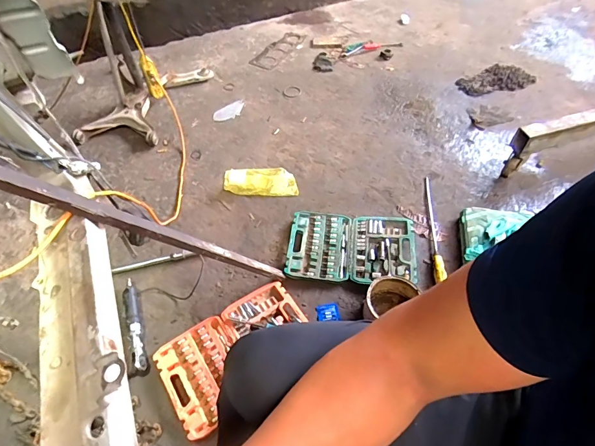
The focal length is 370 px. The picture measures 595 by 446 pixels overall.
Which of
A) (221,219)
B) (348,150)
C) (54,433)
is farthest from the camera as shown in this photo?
(348,150)

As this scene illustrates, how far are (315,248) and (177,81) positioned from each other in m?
1.179

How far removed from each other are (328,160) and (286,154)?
17.8cm

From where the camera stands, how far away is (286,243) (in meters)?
1.223

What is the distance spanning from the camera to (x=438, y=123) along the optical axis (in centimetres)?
156.6

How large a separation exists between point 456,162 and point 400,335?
4.076ft

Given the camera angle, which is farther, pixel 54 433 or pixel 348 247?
pixel 348 247

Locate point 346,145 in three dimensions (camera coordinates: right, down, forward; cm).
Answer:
(20.7, -32.3, 153.0)

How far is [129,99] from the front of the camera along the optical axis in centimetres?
160.5

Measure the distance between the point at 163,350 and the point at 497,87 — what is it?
5.756ft

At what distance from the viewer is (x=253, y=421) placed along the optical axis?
433 millimetres

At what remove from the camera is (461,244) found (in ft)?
3.960

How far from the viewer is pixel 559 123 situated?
1219 millimetres

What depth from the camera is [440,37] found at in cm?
197.4

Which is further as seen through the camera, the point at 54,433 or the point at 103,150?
the point at 103,150

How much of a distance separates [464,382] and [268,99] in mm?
1590

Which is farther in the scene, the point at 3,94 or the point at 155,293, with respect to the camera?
the point at 155,293

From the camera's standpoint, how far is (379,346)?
1.210 feet

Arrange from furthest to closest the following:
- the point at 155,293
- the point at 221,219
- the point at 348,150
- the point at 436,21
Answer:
1. the point at 436,21
2. the point at 348,150
3. the point at 221,219
4. the point at 155,293

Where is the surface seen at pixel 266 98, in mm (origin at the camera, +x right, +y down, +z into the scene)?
(-146, -585, 1725)

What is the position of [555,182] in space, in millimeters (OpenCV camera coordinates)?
(939, -147, 1322)

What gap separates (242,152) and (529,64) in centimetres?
146.2

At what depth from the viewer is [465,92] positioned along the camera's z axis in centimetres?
164.6
